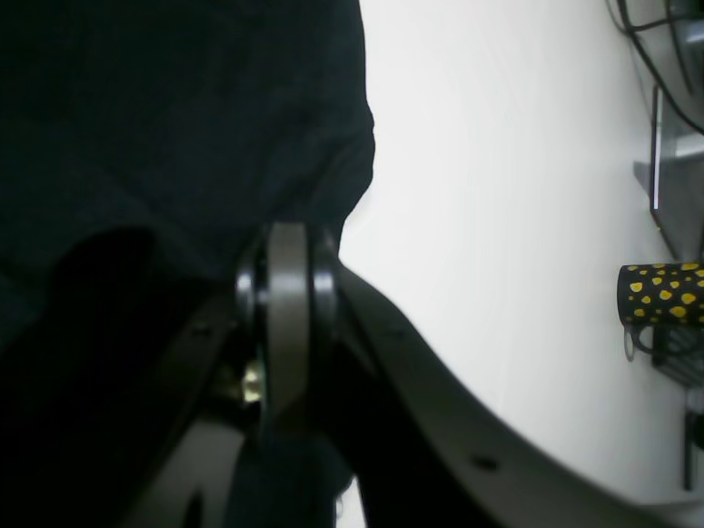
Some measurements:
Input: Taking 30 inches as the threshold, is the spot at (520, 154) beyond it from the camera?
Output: no
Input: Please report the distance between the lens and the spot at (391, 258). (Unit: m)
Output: 0.292 meters
